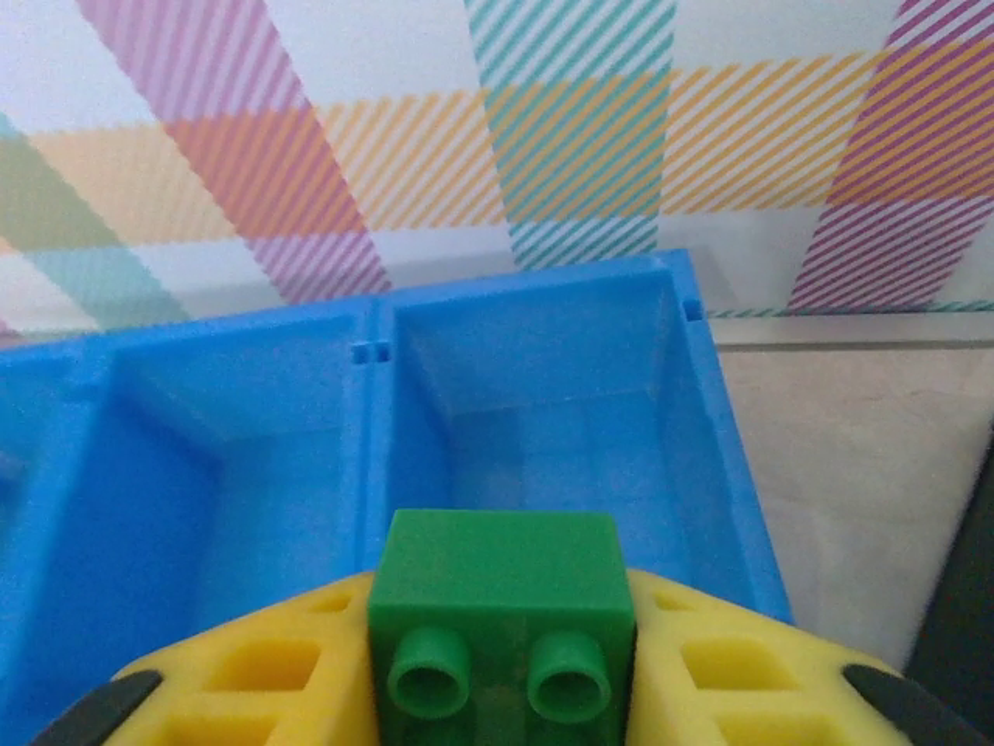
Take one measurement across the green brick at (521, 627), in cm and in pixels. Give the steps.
Actual span ≈ 3.2 cm
Edge pixels: (368, 627), (636, 627)
Span in pixels = 636 - 368 = 268 px
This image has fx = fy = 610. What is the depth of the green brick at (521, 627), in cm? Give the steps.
Depth = focal length × actual span / span in pixels = 610 × 3.2 / 268 = 7.3 cm
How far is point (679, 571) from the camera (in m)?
0.32
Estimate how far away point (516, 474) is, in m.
0.36
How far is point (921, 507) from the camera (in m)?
0.32
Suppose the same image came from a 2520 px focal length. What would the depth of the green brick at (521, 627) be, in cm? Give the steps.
Depth = focal length × actual span / span in pixels = 2520 × 3.2 / 268 = 30.1 cm
